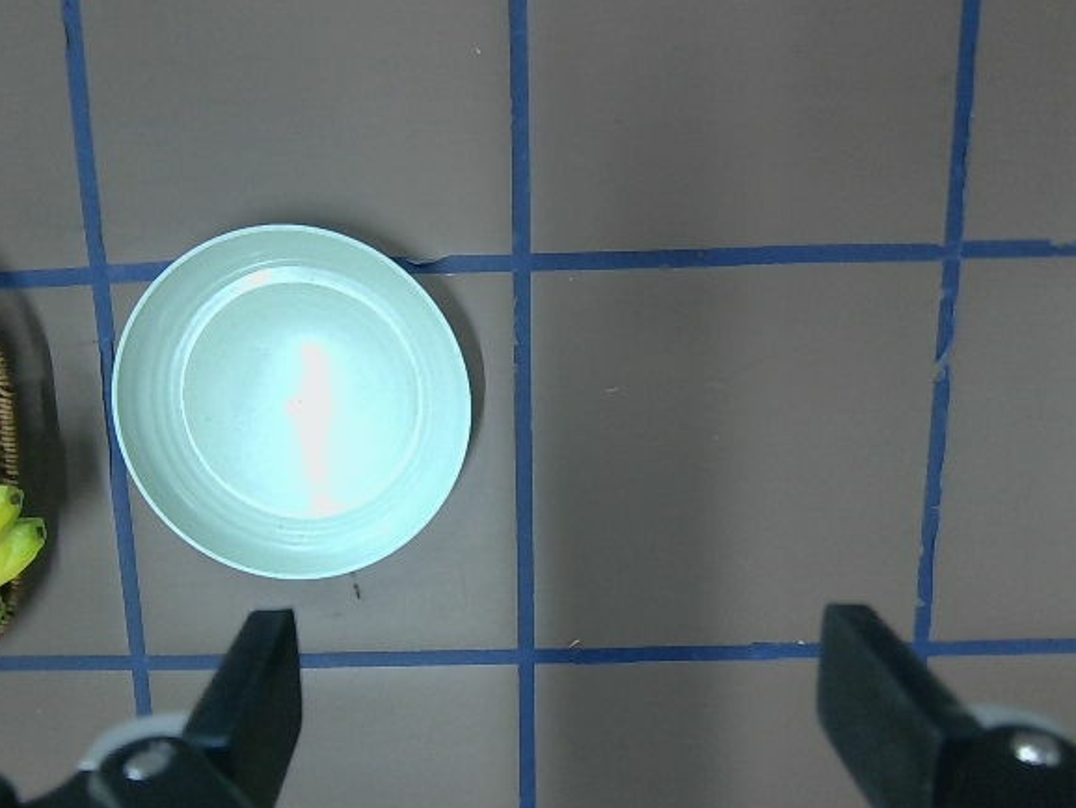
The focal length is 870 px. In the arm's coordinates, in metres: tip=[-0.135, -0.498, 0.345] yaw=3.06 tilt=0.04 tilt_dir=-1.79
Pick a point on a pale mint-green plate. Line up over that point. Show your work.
Pale mint-green plate: pixel (291, 401)
Spot straight below the gripper: (526, 379)
Offset right in the picture ≈ -0.135 m
Offset up in the picture ≈ -0.010 m
Picture right, in the arm's axes = (cos(yaw), sin(yaw)) = (cos(3.06), sin(3.06)) = (-0.997, 0.082)
Picture up, in the arm's axes = (-sin(yaw), cos(yaw)) = (-0.082, -0.997)
Move = offset right · picture right + offset up · picture up = -0.135 · (-0.997, 0.082) + (-0.010) · (-0.082, -0.997) = (0.135, -0.001) m
New position = tip + move = (-0.135, -0.498) + (0.135, -0.001) = (0.000, -0.499) m
Distance to move = √(0.135² + (-0.001)²) = 0.135 m
Lined up before the move (within 0.02 m)? 0.135 ≥ 0.02, so no
